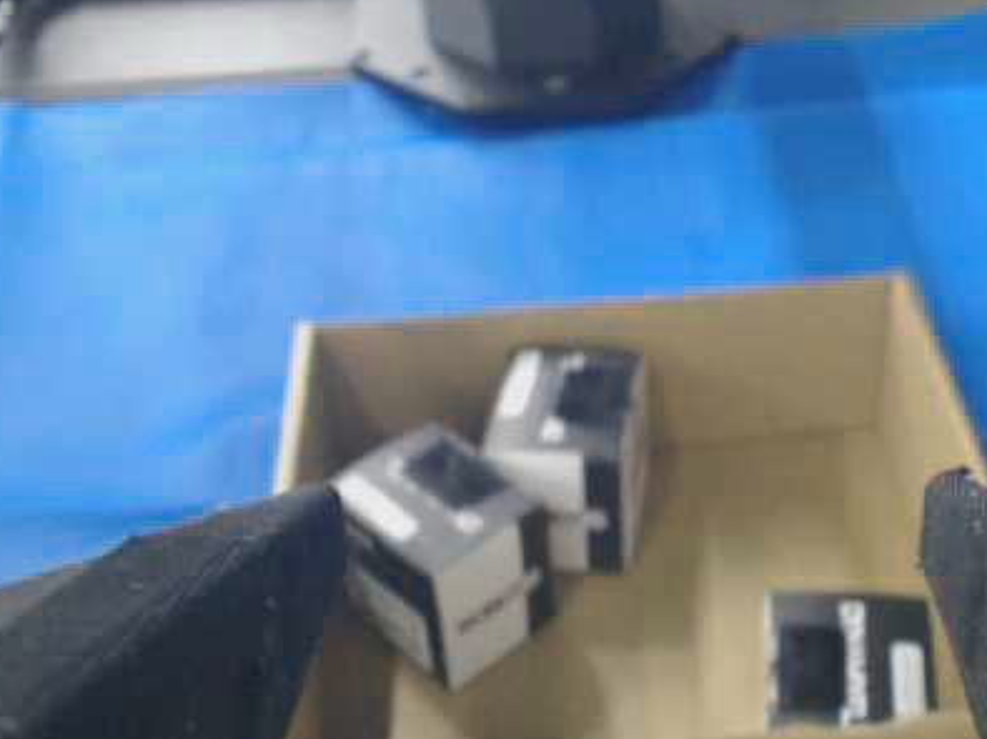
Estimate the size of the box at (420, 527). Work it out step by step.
True size ≈ 7.9 cm
Opposite edges: (356, 463), (528, 635)
Size in pixels = √((528 − 356)² + (635 − 463)²) = 243 px
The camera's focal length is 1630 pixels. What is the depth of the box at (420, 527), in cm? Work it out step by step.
Distance = focal length × true size ÷ size in pixels = 1630 × 7.9 ÷ 243 = 53.0 cm
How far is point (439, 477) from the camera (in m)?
0.524
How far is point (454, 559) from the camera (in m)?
0.496
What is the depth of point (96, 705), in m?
0.102
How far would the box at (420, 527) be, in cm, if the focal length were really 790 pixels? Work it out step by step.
Distance = focal length × true size ÷ size in pixels = 790 × 7.9 ÷ 243 = 25.7 cm
